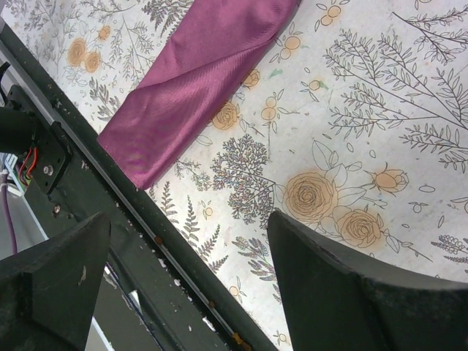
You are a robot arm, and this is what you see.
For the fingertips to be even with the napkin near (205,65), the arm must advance 18 cm.
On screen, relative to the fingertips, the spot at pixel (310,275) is lower.
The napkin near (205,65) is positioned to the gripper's right.
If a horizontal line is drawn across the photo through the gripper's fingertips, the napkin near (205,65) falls above it.
